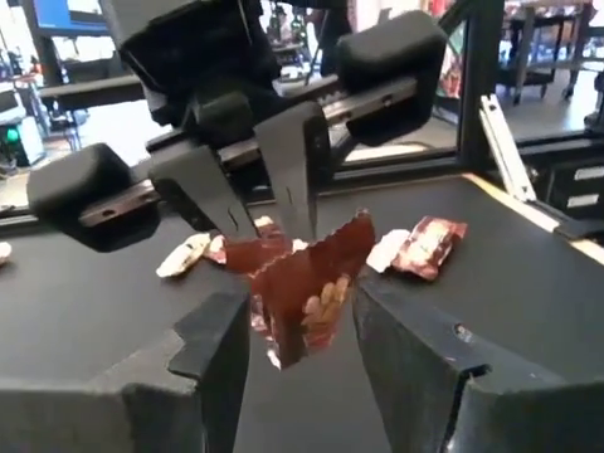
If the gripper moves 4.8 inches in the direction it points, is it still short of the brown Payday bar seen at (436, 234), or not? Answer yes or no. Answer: Yes.
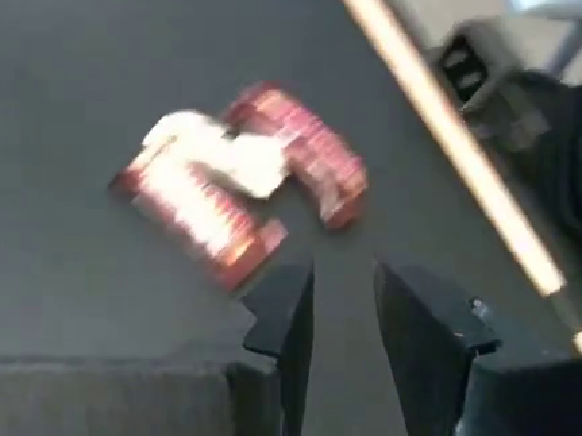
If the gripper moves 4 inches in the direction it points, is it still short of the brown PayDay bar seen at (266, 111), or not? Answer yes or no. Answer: Yes.
